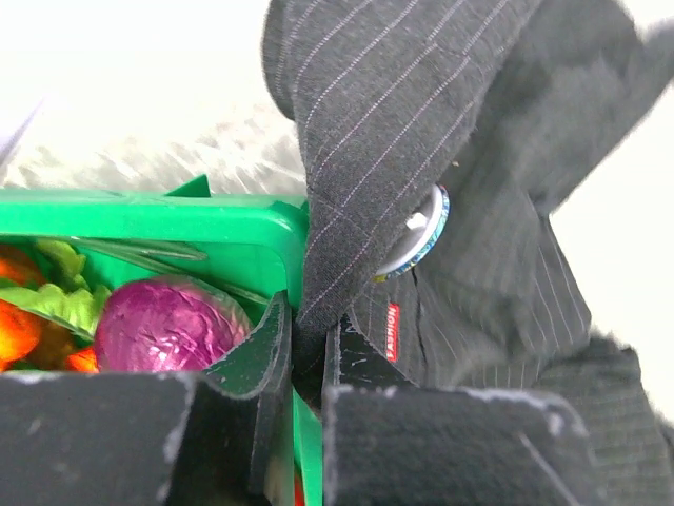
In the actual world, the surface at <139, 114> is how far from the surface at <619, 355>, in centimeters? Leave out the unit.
48.3
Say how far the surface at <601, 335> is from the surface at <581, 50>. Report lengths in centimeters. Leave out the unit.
25.4
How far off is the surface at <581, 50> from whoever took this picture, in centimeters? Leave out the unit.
35.9
